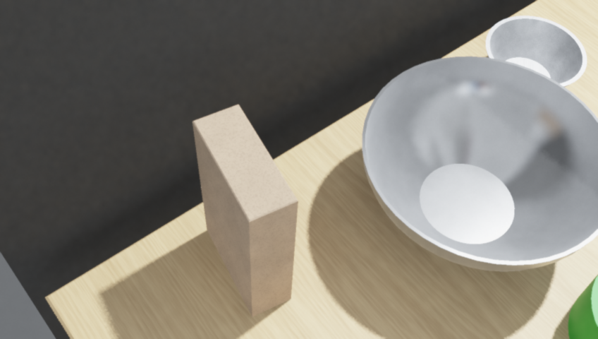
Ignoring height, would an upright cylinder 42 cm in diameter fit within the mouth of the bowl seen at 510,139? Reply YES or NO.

NO

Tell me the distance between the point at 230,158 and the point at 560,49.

approx. 40 cm

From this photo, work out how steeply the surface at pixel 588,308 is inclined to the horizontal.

approx. 89 deg

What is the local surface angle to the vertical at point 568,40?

approx. 24 deg

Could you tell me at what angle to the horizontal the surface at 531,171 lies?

approx. 42 deg

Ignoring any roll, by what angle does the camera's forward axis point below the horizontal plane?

approx. 55 deg

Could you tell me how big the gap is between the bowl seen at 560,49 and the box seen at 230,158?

approx. 27 cm

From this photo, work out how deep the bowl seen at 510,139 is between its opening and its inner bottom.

approx. 8 cm

